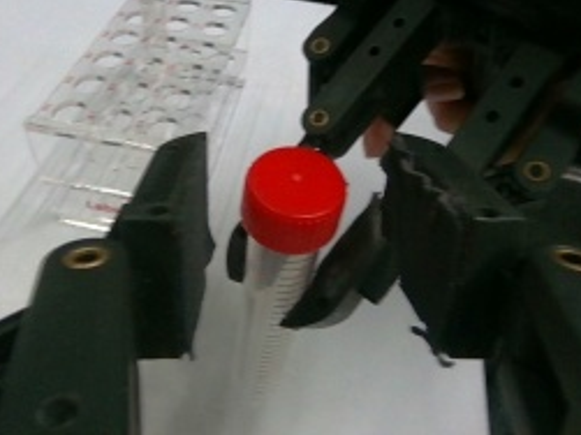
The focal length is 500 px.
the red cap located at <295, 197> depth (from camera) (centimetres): 9.8
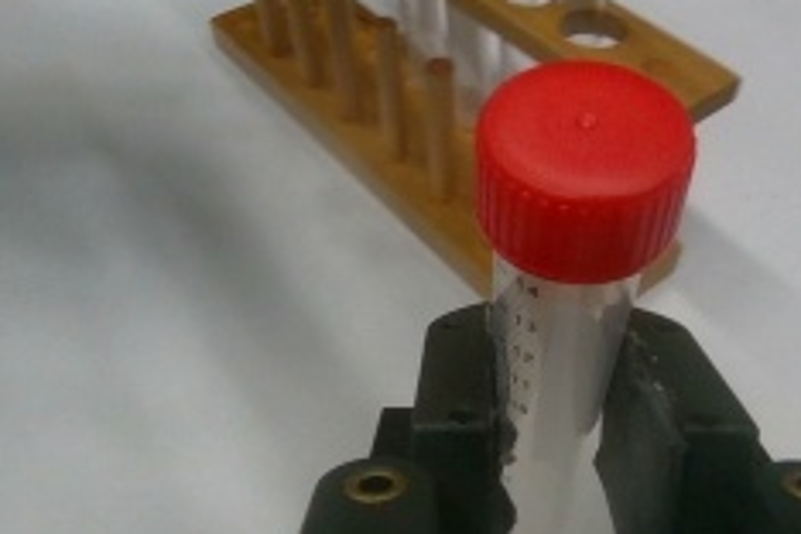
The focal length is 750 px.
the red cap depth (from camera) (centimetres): 5.7
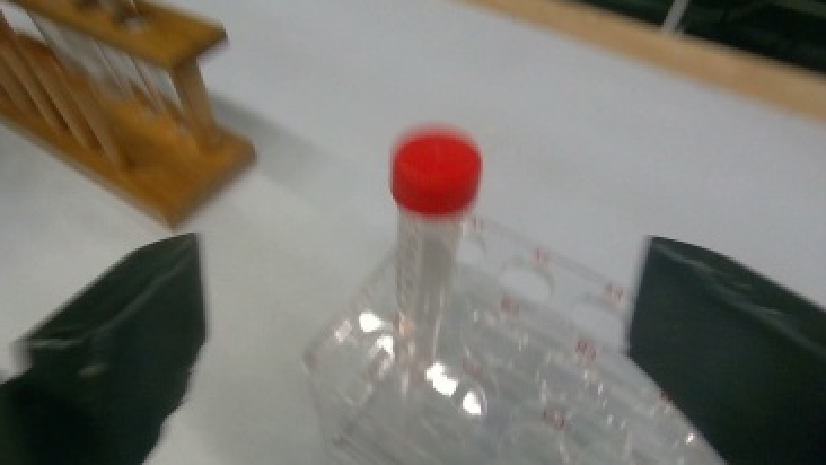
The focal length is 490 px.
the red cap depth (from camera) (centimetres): 10.8
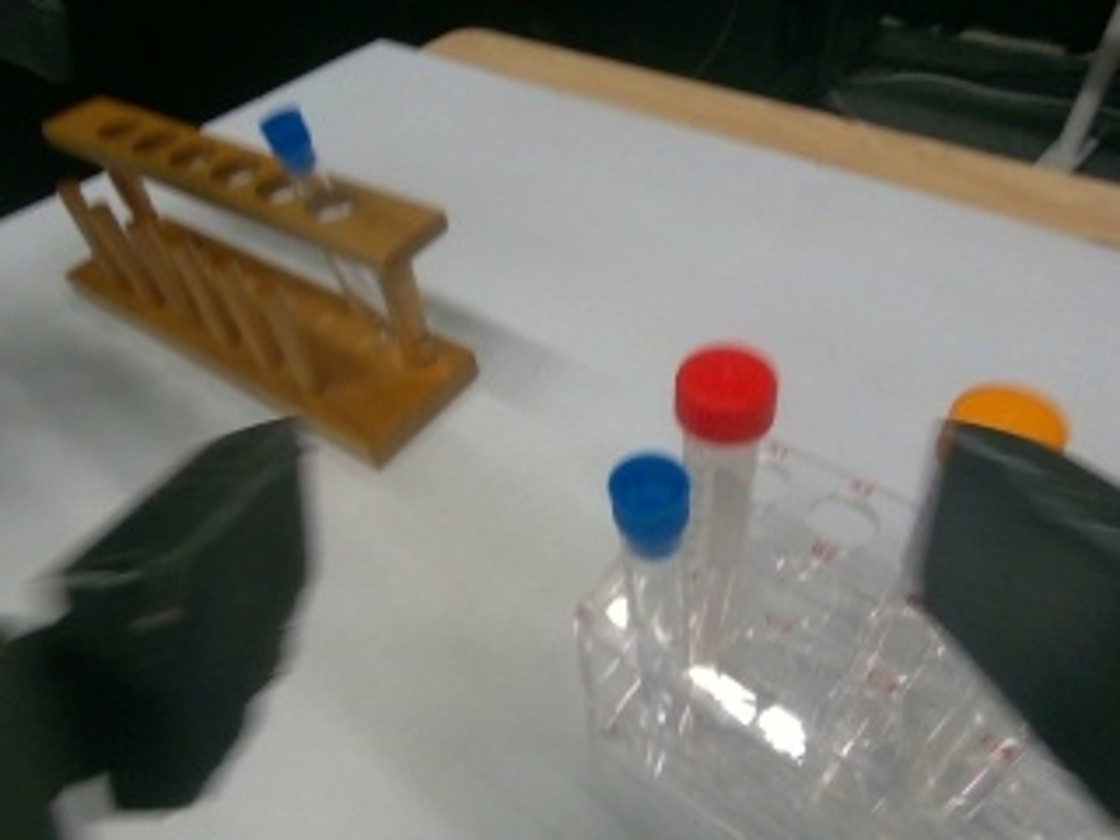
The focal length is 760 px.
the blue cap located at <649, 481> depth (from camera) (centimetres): 15.1
